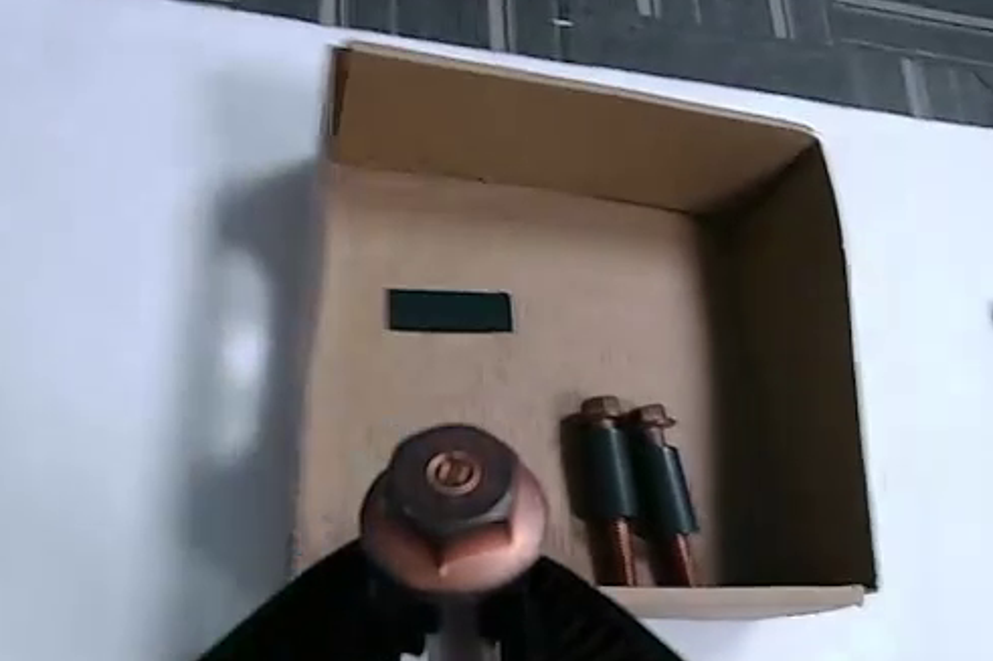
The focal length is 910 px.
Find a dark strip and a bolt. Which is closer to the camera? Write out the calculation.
Dark strip: pixel (449, 314), depth ≈ 35.6 cm
Bolt: pixel (452, 510), depth ≈ 11.2 cm
Depths: 11.2 < 35.6
Answer: bolt
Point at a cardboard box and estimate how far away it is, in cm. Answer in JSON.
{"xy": [769, 346], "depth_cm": 37.2}
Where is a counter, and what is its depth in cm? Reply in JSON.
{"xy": [53, 346], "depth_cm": 31.5}
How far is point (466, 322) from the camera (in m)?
0.357
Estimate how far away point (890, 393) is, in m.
0.403
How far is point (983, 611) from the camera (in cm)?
38.0
